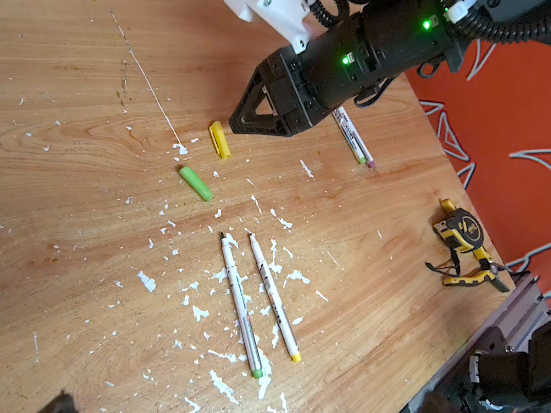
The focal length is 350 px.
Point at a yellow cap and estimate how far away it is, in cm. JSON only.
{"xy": [221, 145], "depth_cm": 39.9}
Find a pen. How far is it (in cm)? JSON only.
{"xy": [259, 254], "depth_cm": 37.4}
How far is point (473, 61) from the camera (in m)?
0.68
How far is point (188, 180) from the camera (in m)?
0.36
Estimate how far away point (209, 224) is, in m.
0.36
